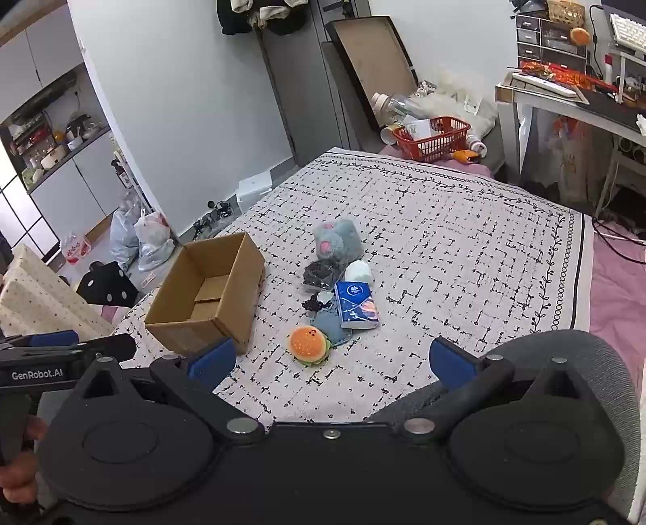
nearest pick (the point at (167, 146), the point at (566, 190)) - The point at (566, 190).
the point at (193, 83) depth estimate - 121.3 centimetres.
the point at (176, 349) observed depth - 44.5 centimetres.
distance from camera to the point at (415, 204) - 60.6 centimetres.
